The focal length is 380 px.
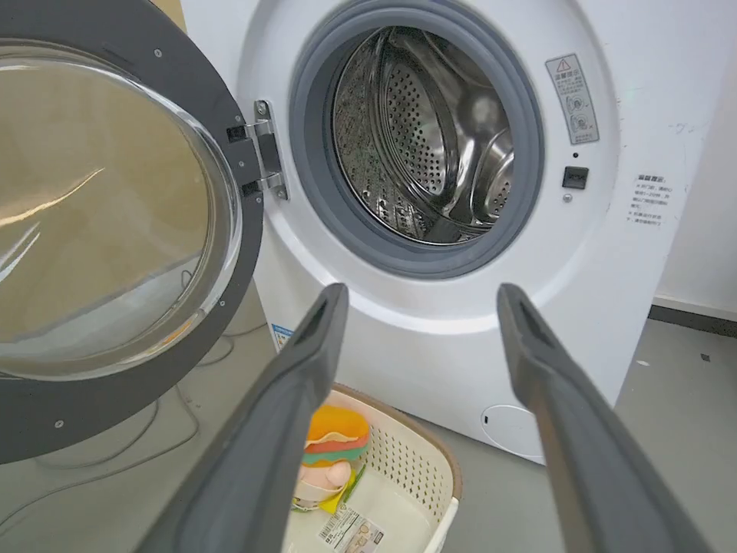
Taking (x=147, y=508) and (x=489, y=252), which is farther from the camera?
(x=147, y=508)

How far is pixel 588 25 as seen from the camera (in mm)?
286

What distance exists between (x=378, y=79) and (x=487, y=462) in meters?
0.78

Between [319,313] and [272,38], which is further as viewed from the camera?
[272,38]

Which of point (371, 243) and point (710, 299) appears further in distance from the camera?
point (710, 299)

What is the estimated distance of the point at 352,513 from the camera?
1.869 ft

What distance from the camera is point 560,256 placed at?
1.324 feet

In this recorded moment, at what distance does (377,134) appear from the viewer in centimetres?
83.9

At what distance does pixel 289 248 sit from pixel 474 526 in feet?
1.67

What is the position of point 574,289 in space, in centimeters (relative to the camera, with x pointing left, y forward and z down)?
(-22.9, 39.4, 1.5)

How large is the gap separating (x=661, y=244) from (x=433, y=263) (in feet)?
0.87

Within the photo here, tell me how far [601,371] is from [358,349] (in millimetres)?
381

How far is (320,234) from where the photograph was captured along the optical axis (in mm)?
599

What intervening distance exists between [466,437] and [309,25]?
2.173 ft

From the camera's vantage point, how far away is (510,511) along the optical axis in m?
0.55

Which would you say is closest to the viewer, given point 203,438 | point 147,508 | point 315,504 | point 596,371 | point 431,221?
point 596,371

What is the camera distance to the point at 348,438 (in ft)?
1.76

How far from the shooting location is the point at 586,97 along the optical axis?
12.54 inches

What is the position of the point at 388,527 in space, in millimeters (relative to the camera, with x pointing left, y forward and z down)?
(-30, 547, 366)

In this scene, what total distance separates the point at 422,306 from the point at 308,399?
1.565ft

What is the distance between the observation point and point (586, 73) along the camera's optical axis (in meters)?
0.31

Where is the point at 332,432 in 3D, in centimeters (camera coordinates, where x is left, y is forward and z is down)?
(4.9, 53.0, 21.6)

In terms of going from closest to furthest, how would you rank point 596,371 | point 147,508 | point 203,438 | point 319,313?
point 319,313 → point 596,371 → point 147,508 → point 203,438
